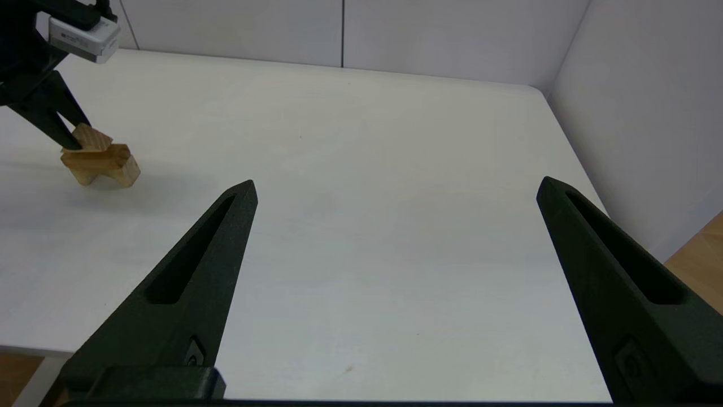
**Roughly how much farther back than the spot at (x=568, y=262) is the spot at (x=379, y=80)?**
around 50.2 cm

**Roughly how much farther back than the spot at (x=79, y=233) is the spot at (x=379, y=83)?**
around 24.6 cm

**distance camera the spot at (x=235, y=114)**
around 50.7 cm

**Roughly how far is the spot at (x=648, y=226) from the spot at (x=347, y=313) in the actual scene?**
around 33.7 cm

